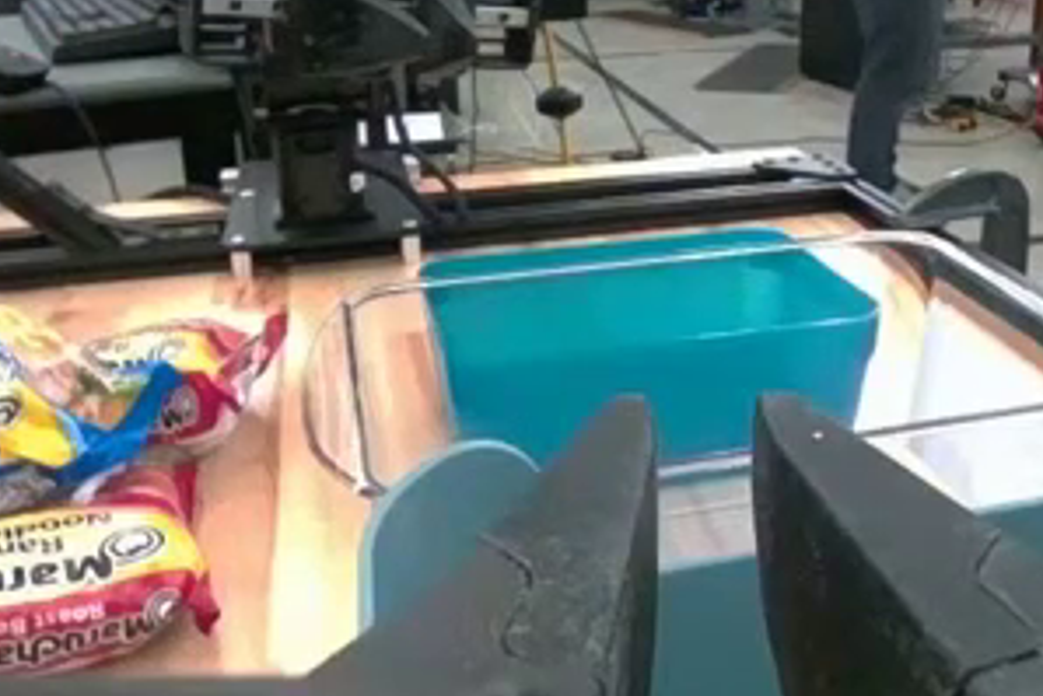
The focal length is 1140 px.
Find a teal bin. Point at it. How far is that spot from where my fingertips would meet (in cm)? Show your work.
Where the fingertips would meet: pixel (719, 434), depth ≈ 10.9 cm
Teal bin: pixel (712, 334), depth ≈ 46.6 cm
Forward = object depth − fingertip depth = 46.6 − 10.9 = 35.7 cm
Right of the fingertips ≈ 3.2 cm
Down from the fingertips ≈ 2.0 cm
Straight-line distance = √(forward² + right² + down²) = √(35.7² + 3.2² + 2.0²) = 35.9 cm
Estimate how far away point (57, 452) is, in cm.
39.5
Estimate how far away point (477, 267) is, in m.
0.53
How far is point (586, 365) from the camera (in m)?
0.46
